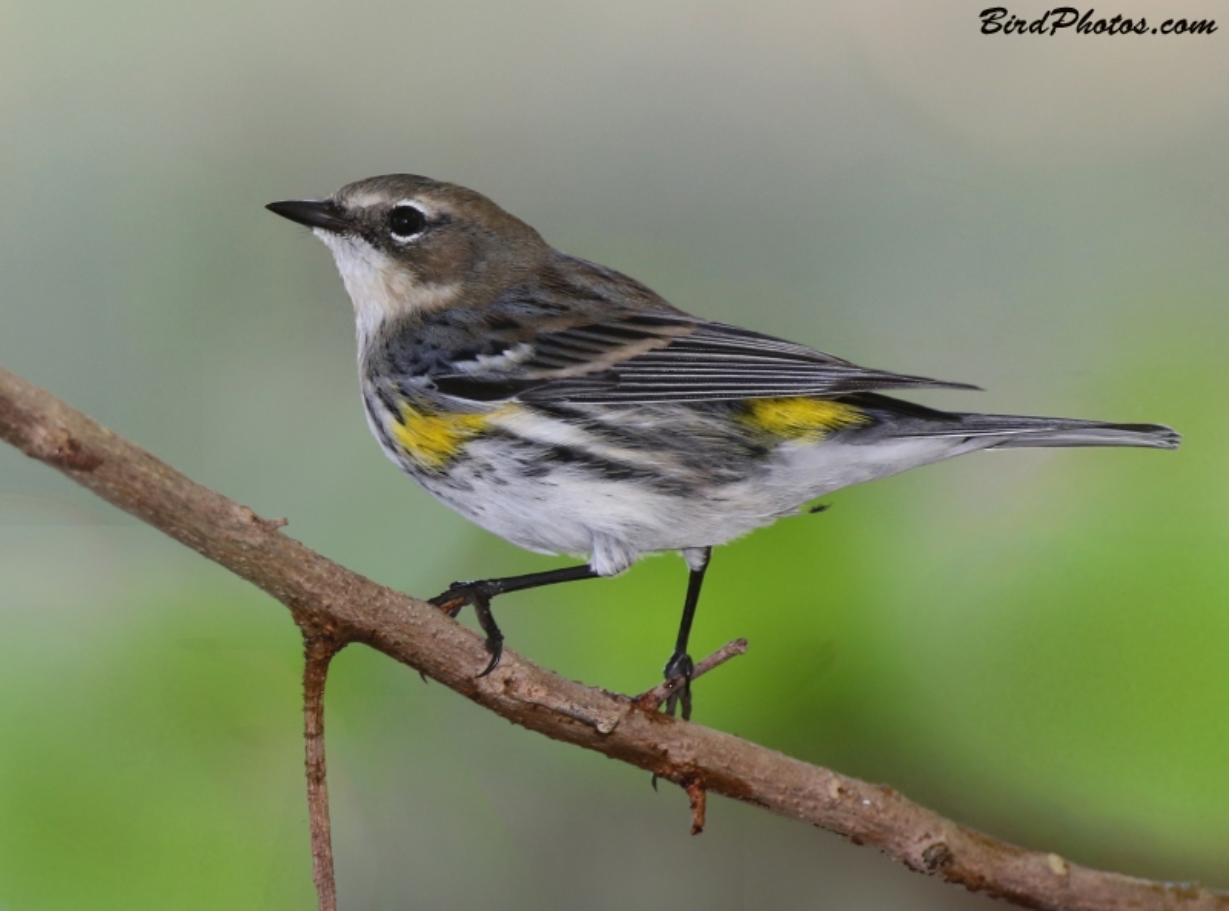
**Question:** How long is the bird @ x=606, y=401 in actual size?
**Answer:** 13.2 centimeters

**Question:** How wide is the bird @ x=606, y=401, for grasping purposes?
**Answer:** 5.9 centimeters

**Question:** Need depth of the bird @ x=606, y=401 from the camera.
**Answer:** 27.6 centimeters

